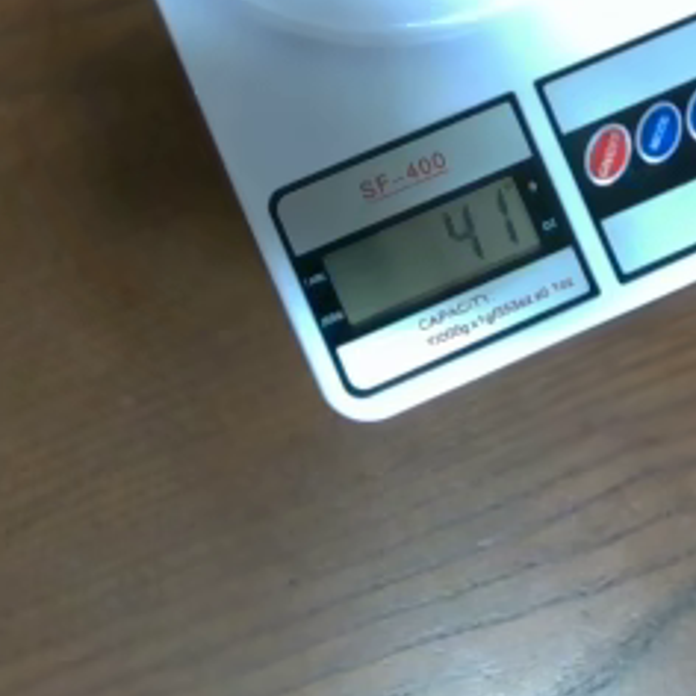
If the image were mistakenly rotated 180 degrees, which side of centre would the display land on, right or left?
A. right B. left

B.

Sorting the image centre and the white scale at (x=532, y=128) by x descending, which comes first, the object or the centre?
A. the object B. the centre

A.

